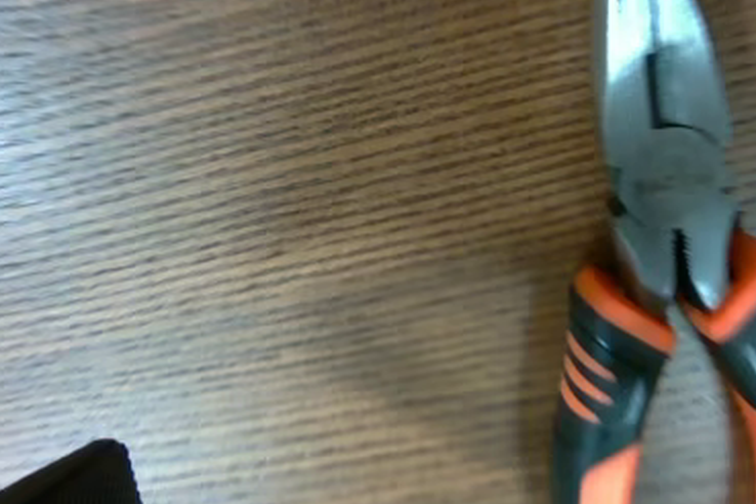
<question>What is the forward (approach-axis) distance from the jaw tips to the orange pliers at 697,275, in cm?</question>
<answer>2.4 cm</answer>
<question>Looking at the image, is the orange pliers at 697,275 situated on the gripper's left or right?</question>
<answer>right</answer>
